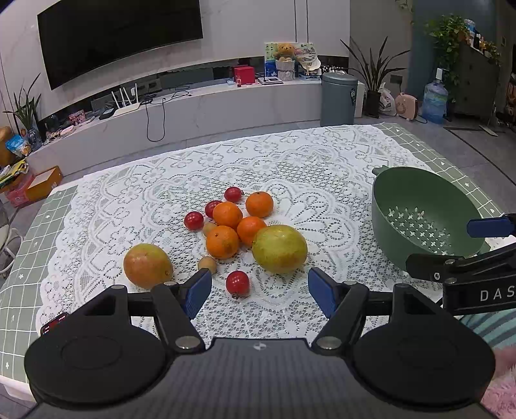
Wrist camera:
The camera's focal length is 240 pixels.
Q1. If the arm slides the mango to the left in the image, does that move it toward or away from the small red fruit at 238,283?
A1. away from

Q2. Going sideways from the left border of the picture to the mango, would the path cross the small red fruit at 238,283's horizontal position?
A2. no

